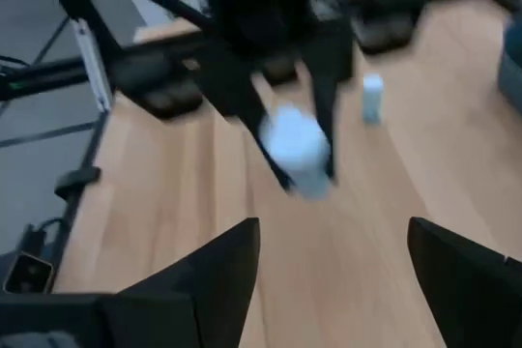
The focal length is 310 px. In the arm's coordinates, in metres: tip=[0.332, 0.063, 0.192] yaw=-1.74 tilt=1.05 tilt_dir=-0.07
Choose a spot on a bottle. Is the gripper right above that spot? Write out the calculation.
Bottle: pixel (294, 139)
Going straight down, the gripper lands at: (355, 347)
Error right in the picture ≈ -0.015 m
Error up in the picture ≈ 0.046 m
Picture right, in the arm's axes = (cos(yaw), sin(yaw)) = (cos(-1.74), sin(-1.74)) = (-0.168, -0.986)
Picture up, in the arm's axes = (-sin(yaw), cos(yaw)) = (0.986, -0.168)
Move = error right * picture right + error up * picture up = -0.015 * (-0.168, -0.986) + 0.046 * (0.986, -0.168) = (0.048, 0.007) m
Target = tip + move = (0.332, 0.063) + (0.048, 0.007) = (0.380, 0.070) m
Distance to move = sqrt(0.048^2 + 0.007^2) = 0.049 m
Lined up (within 0.02 m)? 0.049 >= 0.02, so no
